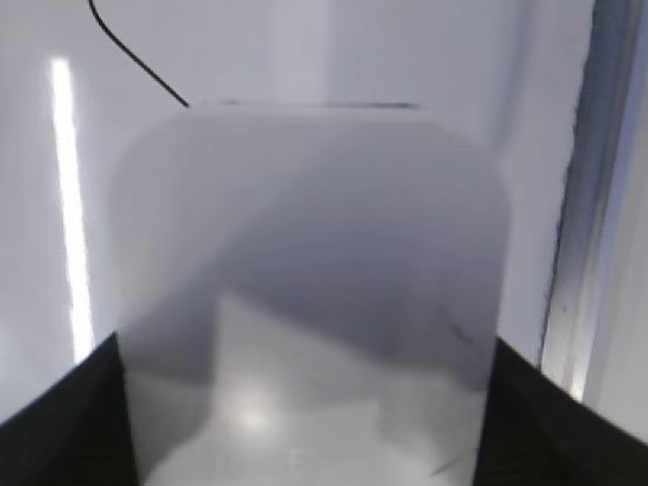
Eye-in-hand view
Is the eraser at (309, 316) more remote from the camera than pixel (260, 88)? No
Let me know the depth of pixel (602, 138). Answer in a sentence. Measured from the camera, pixel (602, 138) is 21.2 cm away.
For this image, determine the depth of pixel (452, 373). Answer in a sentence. The range from the camera to pixel (452, 373) is 10.0 cm.
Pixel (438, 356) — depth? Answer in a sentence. In camera coordinates, pixel (438, 356) has a depth of 9.9 cm.
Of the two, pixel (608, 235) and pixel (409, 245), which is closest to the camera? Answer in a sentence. In the comparison between pixel (608, 235) and pixel (409, 245), the closer to the camera is pixel (409, 245).
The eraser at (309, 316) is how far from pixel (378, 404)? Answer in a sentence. As the crow flies, pixel (378, 404) to the eraser at (309, 316) is 1.9 cm.
